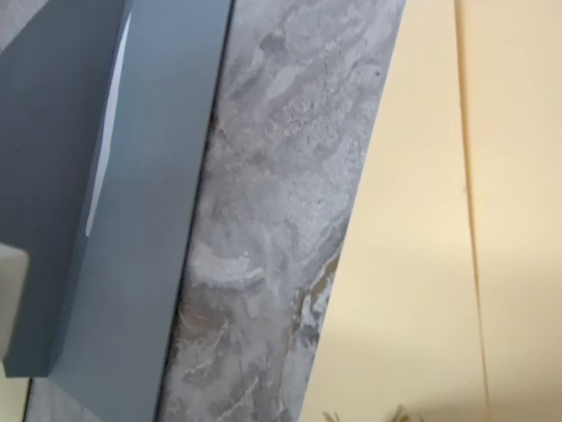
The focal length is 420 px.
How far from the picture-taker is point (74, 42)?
255mm

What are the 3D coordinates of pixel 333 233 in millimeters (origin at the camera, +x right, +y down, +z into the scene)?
(16, 6, 122)

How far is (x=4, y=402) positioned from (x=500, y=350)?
299mm

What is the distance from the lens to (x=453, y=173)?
95mm

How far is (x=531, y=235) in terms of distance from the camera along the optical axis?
79 mm

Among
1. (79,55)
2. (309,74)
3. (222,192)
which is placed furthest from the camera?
(79,55)

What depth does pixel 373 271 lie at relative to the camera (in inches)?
4.23

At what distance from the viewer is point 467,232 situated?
0.090 meters

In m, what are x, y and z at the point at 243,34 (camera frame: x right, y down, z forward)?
(-0.012, -0.064, 0.178)

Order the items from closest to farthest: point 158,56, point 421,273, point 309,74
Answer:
point 421,273 → point 309,74 → point 158,56

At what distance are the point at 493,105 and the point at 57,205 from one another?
0.750ft

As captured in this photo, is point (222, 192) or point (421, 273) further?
point (222, 192)

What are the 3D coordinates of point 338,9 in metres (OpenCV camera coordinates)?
(0.020, -0.061, 0.140)

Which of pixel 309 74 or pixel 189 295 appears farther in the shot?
pixel 189 295

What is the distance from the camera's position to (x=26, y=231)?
9.58 inches

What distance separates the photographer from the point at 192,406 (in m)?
0.155

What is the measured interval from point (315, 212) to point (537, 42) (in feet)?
0.239

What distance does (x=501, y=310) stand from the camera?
0.081 metres

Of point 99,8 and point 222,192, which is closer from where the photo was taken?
point 222,192

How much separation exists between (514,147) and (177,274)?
5.27 inches

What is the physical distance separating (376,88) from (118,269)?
0.487ft

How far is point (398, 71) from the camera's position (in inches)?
4.50
